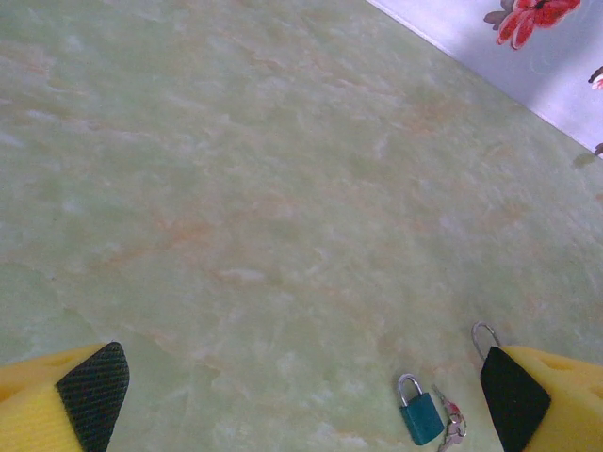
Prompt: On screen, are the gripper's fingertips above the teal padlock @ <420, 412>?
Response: yes

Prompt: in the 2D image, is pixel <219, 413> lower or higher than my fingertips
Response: lower

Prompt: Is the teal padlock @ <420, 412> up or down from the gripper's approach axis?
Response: down

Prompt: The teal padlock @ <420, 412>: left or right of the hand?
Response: right

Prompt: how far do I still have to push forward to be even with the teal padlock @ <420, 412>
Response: 8.6 centimetres

